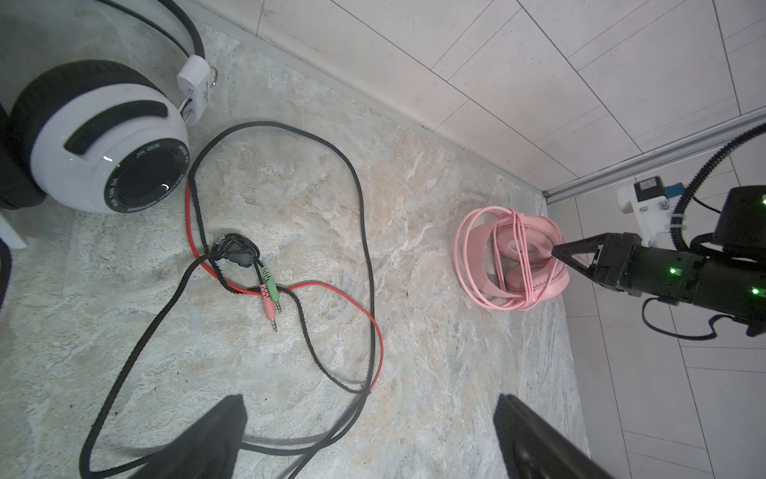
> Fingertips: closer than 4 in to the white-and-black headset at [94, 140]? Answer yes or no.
no
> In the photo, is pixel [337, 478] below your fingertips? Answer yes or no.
yes
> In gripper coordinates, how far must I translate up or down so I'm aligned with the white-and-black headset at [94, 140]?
up 2.9 in
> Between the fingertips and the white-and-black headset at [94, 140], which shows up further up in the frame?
the white-and-black headset at [94, 140]
